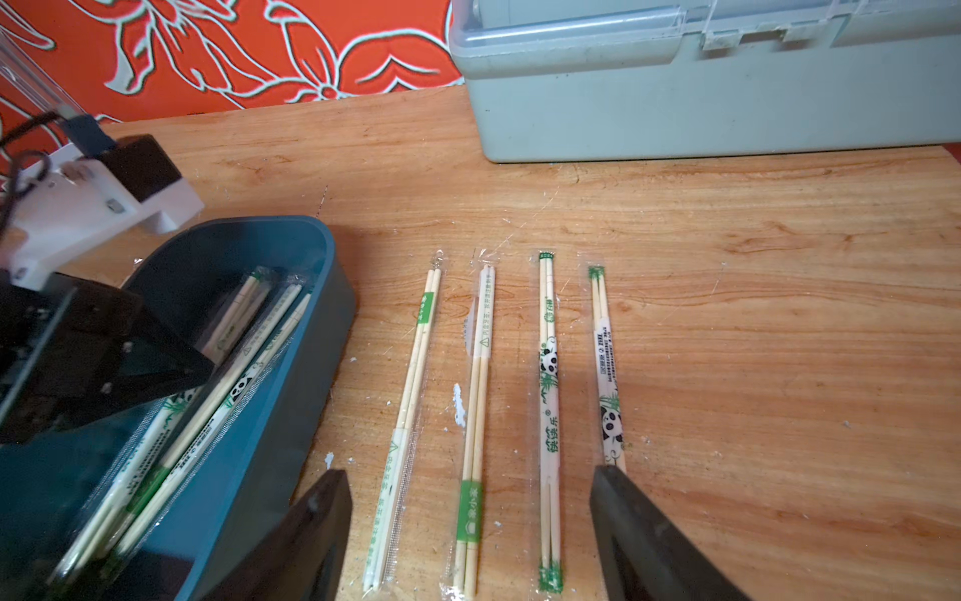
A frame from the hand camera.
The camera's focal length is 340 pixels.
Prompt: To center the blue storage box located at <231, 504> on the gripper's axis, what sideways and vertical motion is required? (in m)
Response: Left 0.114 m, down 0.067 m

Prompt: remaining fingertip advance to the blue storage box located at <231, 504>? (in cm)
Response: 3.7 cm

